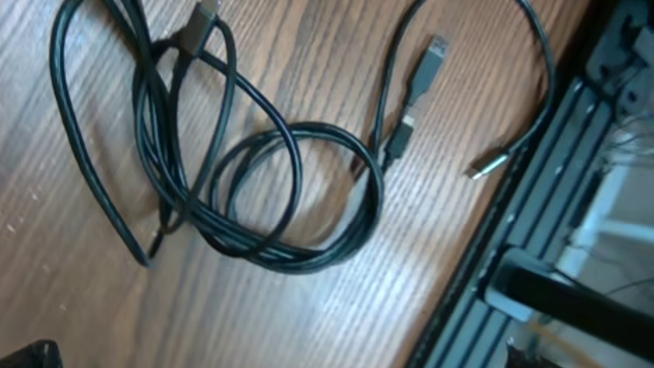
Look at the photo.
[request] I need to know: is the spot at <30, 286> over 50 centimetres from the camera? Yes or no?
[reply] No.
[request] Does the camera see the spot at <208, 125> from a shorter distance than the spot at <563, 151>? Yes or no?
[reply] Yes.
[request] camera to the spot at <607, 256> distance pls
Use cm. Roughly is fine. Reply in plain English.
[reply] About 160 centimetres from the camera.
[request] How far away does the spot at <541, 37> sit from the point where this was shot in cm? Roughly is fine. Reply in plain English.
[reply] Approximately 34 centimetres.
